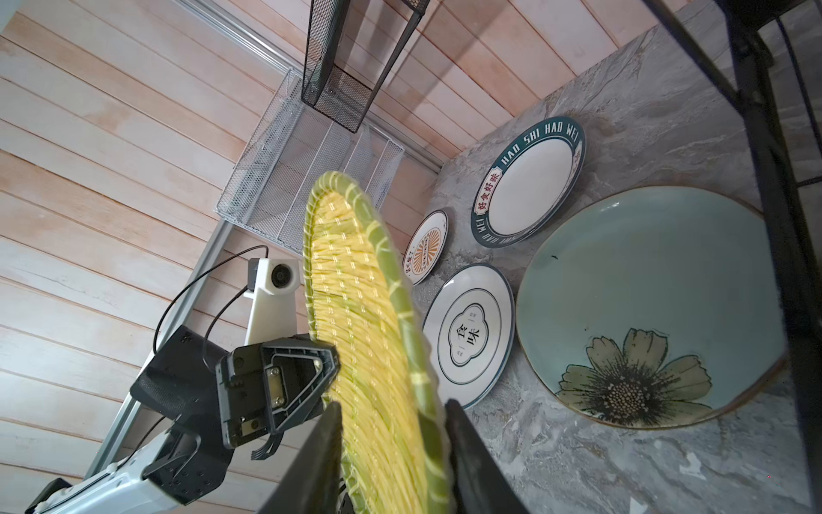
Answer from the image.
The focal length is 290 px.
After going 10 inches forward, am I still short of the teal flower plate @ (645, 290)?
No.
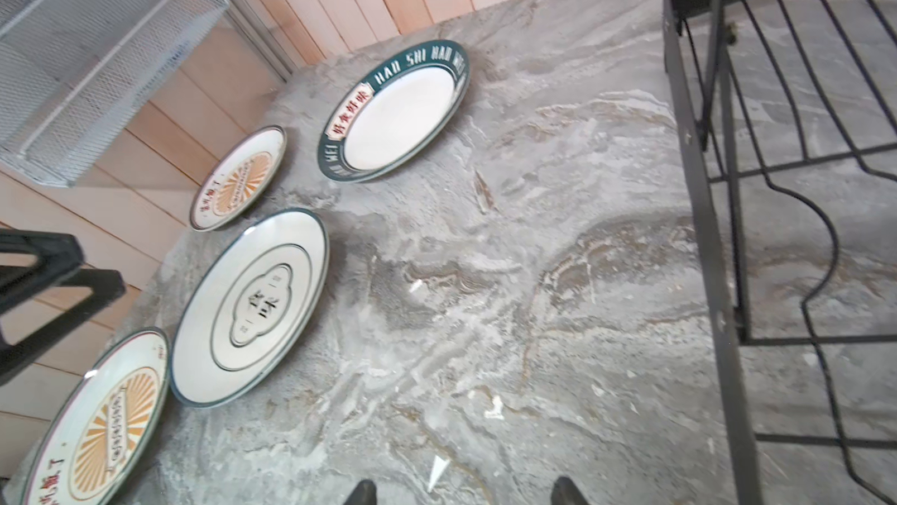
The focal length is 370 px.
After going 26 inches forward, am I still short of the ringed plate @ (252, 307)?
No.
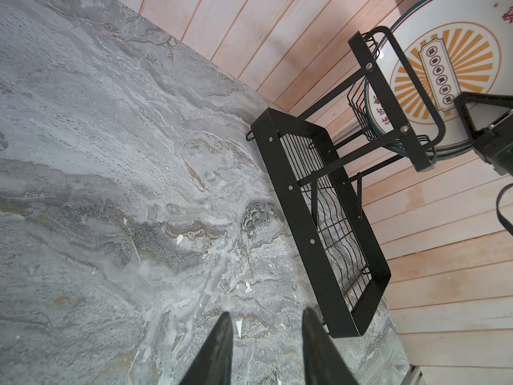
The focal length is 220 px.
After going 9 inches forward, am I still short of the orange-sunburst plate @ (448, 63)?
Yes.
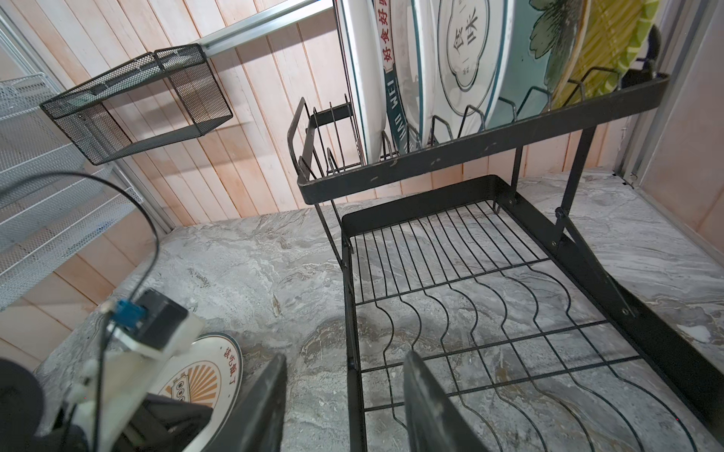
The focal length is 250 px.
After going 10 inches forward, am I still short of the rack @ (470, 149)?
No.
